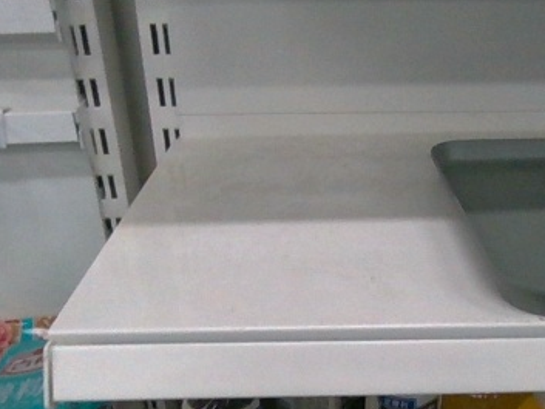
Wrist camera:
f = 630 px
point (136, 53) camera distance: 64.4 cm.
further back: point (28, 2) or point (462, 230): Point (28, 2).
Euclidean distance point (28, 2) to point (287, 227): 33.2 cm.
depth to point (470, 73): 60.9 cm.
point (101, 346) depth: 32.3 cm.
